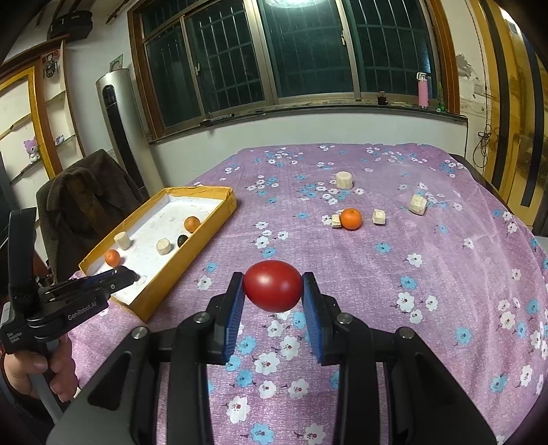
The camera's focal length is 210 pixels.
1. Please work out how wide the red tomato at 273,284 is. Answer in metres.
0.030 m
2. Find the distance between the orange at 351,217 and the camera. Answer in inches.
11.7 in
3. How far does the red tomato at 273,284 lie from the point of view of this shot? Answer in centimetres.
9.7 cm
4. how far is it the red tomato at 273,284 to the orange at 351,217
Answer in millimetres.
236 mm
